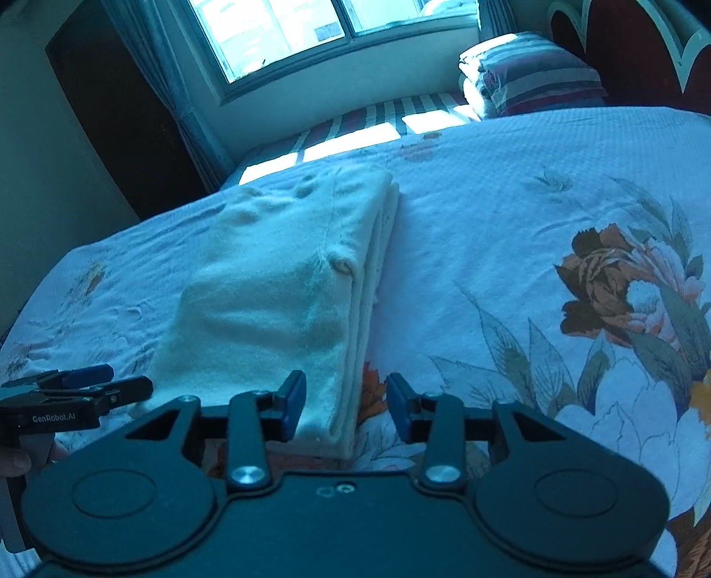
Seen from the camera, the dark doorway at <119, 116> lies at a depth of 5.5 feet.
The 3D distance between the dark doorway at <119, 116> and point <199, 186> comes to 2.9 feet.
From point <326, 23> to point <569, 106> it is 4.5 feet.
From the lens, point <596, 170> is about 0.8 feet away.
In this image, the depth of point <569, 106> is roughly 2.8 feet.
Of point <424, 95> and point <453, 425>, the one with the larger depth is point <424, 95>.
